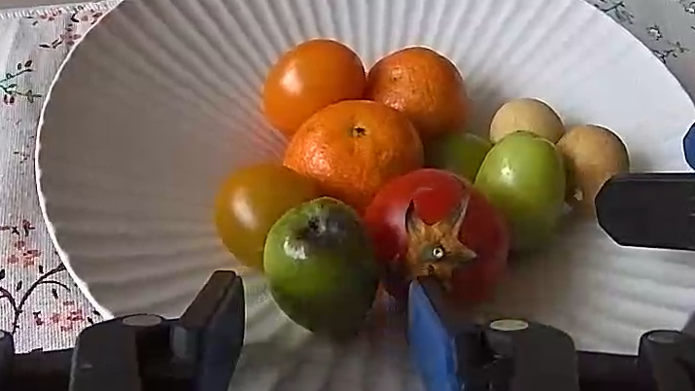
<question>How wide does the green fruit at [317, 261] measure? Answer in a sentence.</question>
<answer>In reality, the green fruit at [317, 261] is 2.6 centimetres wide.</answer>
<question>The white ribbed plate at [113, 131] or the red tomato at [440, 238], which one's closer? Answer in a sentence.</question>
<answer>Between the white ribbed plate at [113, 131] and the red tomato at [440, 238], the nearer to the camera turns out to be the red tomato.</answer>
